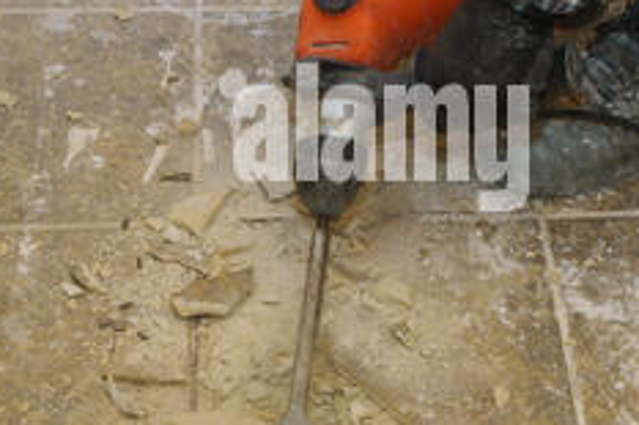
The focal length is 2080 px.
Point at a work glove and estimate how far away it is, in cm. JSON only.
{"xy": [489, 45], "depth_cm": 167.5}
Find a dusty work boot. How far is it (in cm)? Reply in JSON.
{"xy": [629, 86], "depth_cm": 173.8}
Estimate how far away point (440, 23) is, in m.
1.738
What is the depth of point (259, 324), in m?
1.604
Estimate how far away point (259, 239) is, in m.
1.662
